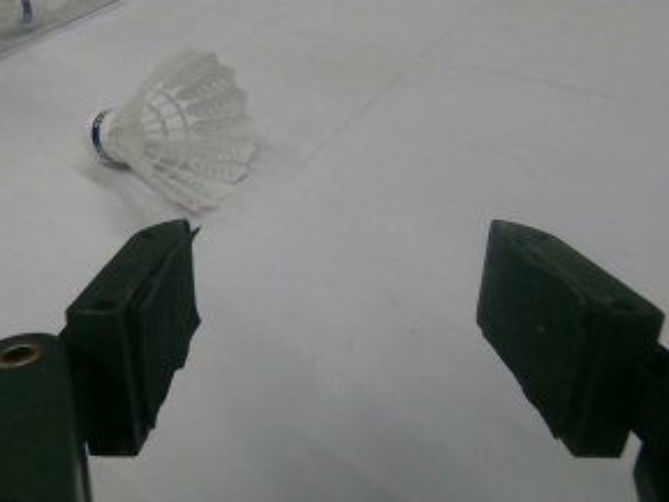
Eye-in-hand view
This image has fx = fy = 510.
I'd like the distance from the camera to point x=438, y=160.
1: 0.134 m
2: 0.686 m
3: 0.398 m
4: 0.230 m
4
depth check: point x=519, y=496 vs point x=663, y=445, which is farther
1: point x=519, y=496
2: point x=663, y=445
1
What's the distance between point x=267, y=299 and point x=403, y=218?
1: 0.027 m
2: 0.042 m
3: 0.103 m
4: 0.065 m
4
Say which is more distant from the camera: point x=267, y=299 or point x=498, y=412.
1: point x=267, y=299
2: point x=498, y=412
1
camera to point x=403, y=218 distance pls
1: 0.205 m
2: 0.369 m
1
